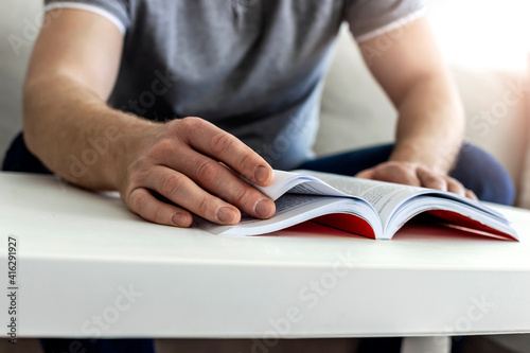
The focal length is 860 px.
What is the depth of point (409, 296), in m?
0.638
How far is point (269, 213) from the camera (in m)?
0.733
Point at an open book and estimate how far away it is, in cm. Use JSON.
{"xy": [361, 206], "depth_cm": 72.5}
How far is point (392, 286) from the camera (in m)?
0.635
